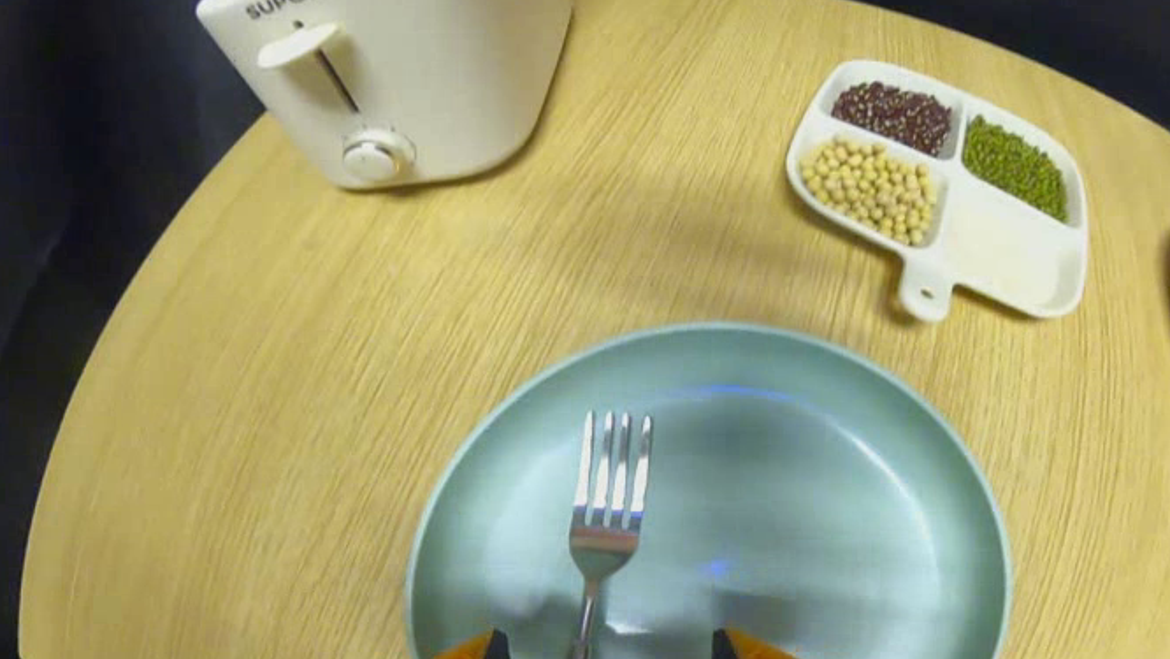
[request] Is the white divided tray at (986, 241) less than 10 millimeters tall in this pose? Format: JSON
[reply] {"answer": false}
